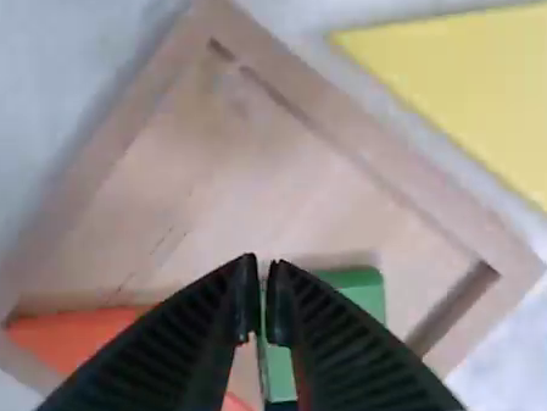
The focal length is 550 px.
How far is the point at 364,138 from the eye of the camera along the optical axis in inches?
5.56

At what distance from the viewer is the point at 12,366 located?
6.27 inches

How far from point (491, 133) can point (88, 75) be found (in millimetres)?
105

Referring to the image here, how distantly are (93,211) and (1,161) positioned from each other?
0.028 meters

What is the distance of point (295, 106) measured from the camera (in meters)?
0.144

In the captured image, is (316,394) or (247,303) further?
(247,303)

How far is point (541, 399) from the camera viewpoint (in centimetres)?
17.1

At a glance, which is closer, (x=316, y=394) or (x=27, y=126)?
(x=316, y=394)

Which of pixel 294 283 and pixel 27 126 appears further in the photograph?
pixel 27 126

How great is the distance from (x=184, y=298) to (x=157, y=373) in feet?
0.066

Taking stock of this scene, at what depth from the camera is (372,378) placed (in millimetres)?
89

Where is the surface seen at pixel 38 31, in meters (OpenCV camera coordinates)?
(-0.060, -0.045, 0.141)

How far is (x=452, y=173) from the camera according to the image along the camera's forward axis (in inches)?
5.95

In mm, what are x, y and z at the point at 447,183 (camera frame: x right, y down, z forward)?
(46, -6, 145)

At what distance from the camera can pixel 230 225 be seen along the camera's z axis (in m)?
0.154

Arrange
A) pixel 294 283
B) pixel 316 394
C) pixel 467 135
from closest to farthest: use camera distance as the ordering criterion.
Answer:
pixel 316 394, pixel 294 283, pixel 467 135

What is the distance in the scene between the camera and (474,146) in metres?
0.141

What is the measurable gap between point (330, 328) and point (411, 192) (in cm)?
5.8

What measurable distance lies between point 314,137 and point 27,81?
77 mm

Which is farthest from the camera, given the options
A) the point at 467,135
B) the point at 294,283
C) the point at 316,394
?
the point at 467,135

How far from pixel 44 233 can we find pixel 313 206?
7.3 cm

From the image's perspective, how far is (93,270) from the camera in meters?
0.158

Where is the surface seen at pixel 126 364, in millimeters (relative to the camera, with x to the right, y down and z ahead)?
(-24, 26, 92)
